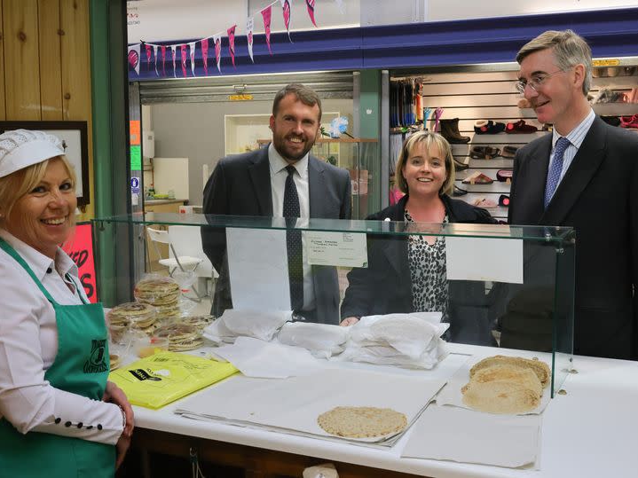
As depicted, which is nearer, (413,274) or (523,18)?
(413,274)

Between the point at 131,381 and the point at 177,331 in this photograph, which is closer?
the point at 131,381

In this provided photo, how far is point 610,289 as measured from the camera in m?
2.50

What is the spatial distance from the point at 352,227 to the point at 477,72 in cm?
425

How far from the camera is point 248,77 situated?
7156 mm

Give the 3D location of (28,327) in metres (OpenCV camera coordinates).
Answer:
(-0.70, 0.22, 1.67)

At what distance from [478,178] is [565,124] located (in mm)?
4166

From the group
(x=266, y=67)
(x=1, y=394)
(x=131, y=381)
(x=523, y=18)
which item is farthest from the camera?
(x=266, y=67)

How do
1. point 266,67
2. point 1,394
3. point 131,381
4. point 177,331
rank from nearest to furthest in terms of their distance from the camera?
point 1,394, point 131,381, point 177,331, point 266,67

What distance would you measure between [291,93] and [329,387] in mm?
1772

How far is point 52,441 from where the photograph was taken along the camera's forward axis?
1730mm

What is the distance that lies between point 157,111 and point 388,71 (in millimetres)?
4094

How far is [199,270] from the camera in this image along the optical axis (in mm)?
2603

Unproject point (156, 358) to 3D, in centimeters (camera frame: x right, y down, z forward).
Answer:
(-54, 40, 230)

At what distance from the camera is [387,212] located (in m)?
3.13

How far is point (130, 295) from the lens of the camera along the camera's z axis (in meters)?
2.70

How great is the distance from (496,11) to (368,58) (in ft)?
4.03

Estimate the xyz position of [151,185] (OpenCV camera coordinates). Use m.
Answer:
(-2.21, -0.70, 9.05)

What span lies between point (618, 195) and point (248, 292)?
1.41 m

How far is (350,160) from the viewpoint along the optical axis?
6348 mm

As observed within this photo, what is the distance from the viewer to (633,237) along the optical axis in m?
2.47

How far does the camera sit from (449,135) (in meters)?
6.85

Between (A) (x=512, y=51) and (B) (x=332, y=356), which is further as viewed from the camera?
(A) (x=512, y=51)
